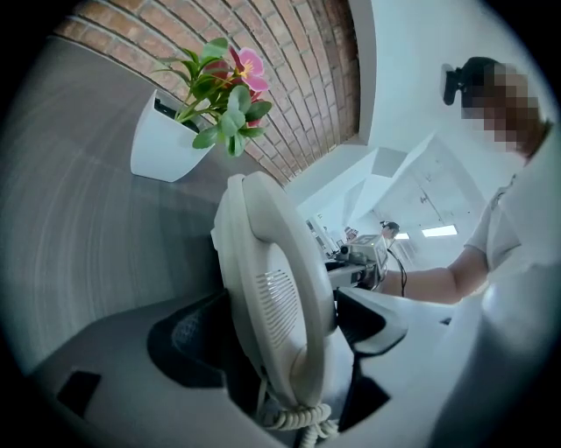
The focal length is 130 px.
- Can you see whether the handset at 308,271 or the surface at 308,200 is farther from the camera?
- the surface at 308,200
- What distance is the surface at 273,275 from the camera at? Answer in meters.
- roughly 0.105m
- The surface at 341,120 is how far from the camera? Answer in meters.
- roughly 0.623m
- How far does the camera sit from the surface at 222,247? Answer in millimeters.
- roughly 105mm
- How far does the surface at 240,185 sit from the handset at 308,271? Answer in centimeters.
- roughly 8.7cm
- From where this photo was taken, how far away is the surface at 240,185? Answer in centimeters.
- roughly 10.8cm
